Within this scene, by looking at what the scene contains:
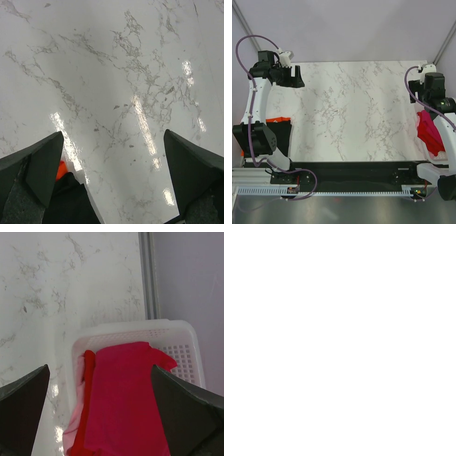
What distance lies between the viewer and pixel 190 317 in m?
0.429

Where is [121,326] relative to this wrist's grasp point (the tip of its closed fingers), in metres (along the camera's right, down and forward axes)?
(0.026, -0.052, 0.167)

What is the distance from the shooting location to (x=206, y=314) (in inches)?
15.43

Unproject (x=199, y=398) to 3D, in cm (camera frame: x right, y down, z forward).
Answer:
(3.9, 2.4, 8.2)

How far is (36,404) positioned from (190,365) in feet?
1.126

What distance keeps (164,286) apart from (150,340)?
181 millimetres

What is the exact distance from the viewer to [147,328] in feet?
1.111

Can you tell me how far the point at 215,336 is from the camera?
0.374m

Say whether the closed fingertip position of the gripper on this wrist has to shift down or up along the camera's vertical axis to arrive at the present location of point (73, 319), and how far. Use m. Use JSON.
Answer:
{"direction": "up", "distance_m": 0.074}

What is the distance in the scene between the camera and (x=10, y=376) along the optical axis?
13.31 inches

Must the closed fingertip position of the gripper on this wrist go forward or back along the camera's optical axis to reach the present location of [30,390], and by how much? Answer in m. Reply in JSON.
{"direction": "back", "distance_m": 0.039}

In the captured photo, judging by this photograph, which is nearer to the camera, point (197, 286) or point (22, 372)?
point (22, 372)

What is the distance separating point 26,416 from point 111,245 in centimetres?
44.3

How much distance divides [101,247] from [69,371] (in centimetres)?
31.4

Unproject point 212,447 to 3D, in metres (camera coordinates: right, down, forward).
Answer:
(0.039, 0.040, 0.072)

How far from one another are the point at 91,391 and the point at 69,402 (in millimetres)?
37

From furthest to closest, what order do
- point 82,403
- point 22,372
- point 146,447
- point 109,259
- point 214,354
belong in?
point 109,259, point 214,354, point 22,372, point 146,447, point 82,403

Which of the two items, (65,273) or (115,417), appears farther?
(65,273)

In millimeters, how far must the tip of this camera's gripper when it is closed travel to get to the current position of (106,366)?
176

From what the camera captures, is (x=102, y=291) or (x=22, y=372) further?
(x=102, y=291)

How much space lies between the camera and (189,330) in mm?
370

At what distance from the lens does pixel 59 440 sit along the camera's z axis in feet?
1.184

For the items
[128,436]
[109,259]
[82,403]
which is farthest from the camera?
[109,259]

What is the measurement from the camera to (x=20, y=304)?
356 millimetres

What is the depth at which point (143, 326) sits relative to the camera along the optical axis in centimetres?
33.3

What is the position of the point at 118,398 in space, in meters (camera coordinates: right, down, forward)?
(0.011, 0.090, 0.304)
